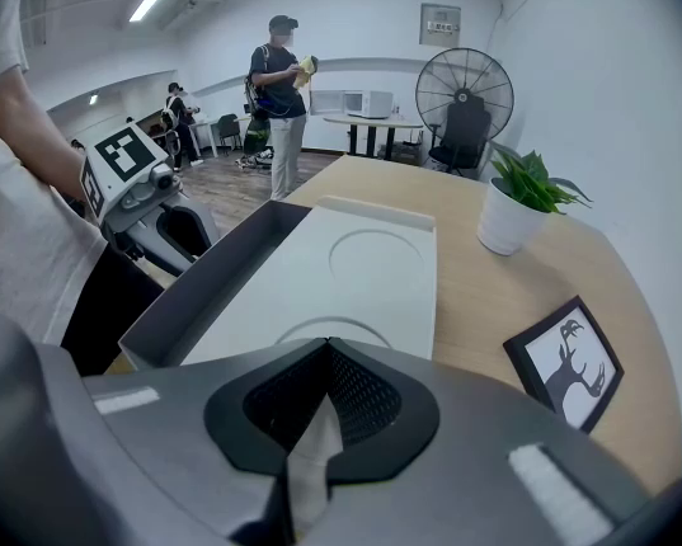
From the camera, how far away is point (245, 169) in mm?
2633

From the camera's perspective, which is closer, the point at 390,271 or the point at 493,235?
the point at 390,271

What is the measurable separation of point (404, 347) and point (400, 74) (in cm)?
301.8

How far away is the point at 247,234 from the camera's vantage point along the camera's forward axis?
8.88 inches

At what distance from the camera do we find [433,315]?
0.419ft

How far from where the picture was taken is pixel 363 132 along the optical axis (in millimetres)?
2157

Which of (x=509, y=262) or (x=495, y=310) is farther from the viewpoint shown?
(x=509, y=262)

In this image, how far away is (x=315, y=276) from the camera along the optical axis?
153 millimetres

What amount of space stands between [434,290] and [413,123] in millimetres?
1853

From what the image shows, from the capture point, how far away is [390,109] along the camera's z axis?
1.376 metres

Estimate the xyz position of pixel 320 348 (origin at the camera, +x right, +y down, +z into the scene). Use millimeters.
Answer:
(-10, 40, 100)

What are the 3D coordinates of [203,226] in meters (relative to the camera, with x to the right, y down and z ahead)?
(-0.167, -0.053, 0.197)

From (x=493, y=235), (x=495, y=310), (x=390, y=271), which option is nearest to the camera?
(x=390, y=271)

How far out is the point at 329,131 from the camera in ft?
8.279

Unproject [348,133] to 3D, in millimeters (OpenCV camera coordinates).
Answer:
(136, -2092, 2457)

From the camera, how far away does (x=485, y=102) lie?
1174 millimetres

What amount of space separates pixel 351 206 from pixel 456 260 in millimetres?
183

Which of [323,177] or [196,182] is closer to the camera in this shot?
[323,177]

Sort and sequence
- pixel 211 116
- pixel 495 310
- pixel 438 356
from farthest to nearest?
pixel 211 116 > pixel 495 310 > pixel 438 356

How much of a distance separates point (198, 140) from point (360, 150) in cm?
402.6

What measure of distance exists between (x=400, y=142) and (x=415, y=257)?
268.6cm

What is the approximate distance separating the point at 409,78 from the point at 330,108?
4.110 feet

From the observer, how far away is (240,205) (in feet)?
6.266
